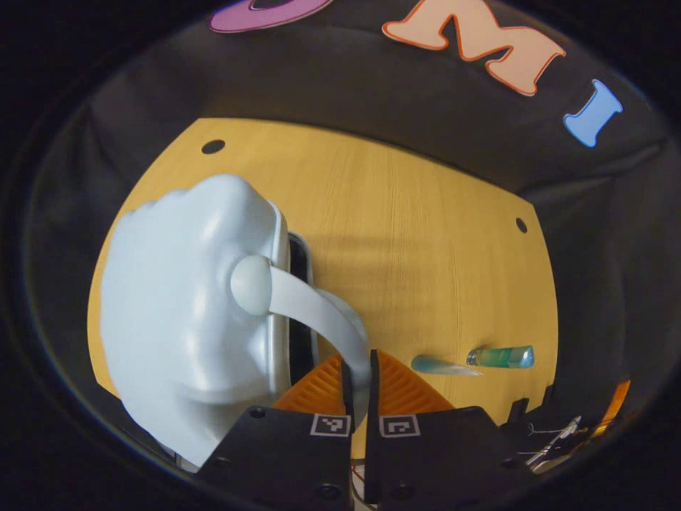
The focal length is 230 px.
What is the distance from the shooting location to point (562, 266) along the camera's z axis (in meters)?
0.406

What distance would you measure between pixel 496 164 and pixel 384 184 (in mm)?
308

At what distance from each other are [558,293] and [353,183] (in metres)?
0.638

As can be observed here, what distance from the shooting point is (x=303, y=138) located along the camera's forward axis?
0.388 m

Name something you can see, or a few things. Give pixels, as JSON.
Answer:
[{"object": "pale blue tube", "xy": [440, 366]}, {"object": "green bottle", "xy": [500, 357]}, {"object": "wooden table", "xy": [408, 235]}, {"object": "pale blue-white hard-shell suitcase", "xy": [186, 306]}]

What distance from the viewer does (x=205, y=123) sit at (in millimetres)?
365

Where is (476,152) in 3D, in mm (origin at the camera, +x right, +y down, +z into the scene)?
(297, -268, 400)

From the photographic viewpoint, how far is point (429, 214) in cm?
37.4

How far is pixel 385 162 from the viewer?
0.403 m

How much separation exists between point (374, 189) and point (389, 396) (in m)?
0.348

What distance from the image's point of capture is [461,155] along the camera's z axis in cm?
41.8

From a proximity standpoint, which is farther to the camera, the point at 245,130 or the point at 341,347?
the point at 245,130

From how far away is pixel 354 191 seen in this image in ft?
1.170

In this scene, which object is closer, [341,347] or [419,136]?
[341,347]

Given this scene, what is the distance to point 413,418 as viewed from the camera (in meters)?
0.060

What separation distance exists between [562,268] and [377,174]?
1.881ft

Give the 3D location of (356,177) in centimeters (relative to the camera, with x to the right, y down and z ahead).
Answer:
(2.4, -15.0, 36.9)
